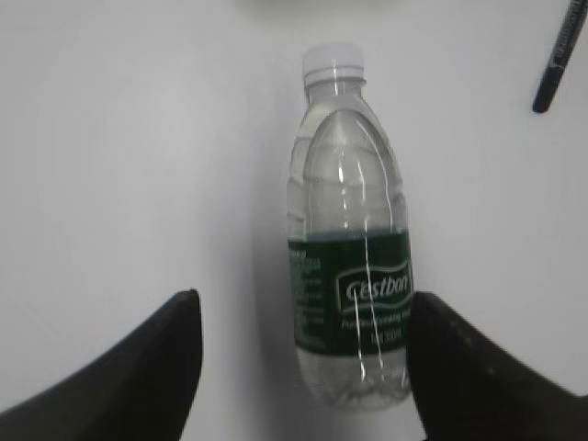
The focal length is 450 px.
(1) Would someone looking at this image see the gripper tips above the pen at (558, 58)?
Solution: No.
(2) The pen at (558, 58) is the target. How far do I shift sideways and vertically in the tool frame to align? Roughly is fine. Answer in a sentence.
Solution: In the tool frame, pointing the fingers straight at the pen at (558, 58) calls for a shift of 6 inches to the right and 2 inches up.
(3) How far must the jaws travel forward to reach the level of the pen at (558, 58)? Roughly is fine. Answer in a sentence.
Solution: For the fingertips to be even with the pen at (558, 58), the arm must advance 7 inches.
